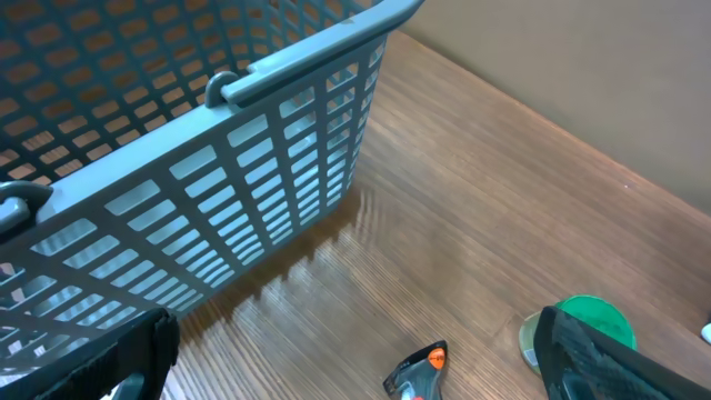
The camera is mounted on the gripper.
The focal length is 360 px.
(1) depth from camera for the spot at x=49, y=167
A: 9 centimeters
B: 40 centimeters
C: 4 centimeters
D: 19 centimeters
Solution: B
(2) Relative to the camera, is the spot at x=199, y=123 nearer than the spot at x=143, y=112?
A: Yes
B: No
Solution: A
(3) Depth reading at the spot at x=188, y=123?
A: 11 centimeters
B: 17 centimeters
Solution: B
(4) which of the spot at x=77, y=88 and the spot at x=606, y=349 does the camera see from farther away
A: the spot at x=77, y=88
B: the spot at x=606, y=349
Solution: A
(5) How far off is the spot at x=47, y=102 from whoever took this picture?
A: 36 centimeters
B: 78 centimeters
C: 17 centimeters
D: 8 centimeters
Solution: A
